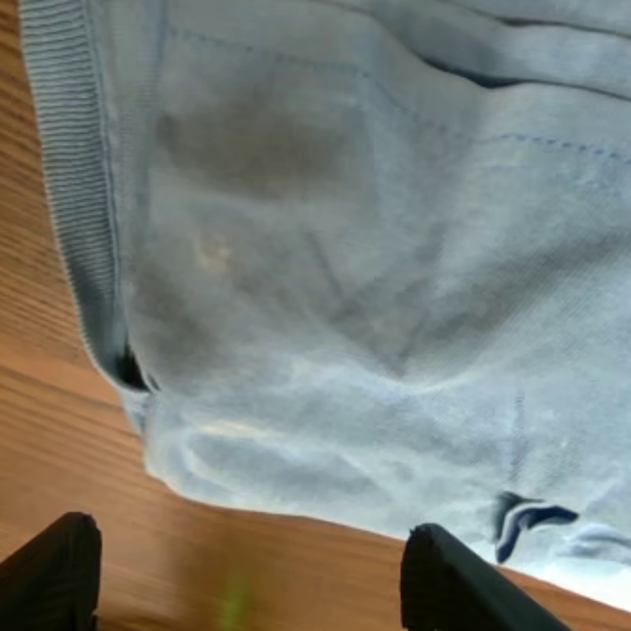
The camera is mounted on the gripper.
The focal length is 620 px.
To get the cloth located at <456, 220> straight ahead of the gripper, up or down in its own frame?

up

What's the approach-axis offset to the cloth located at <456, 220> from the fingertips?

71 millimeters

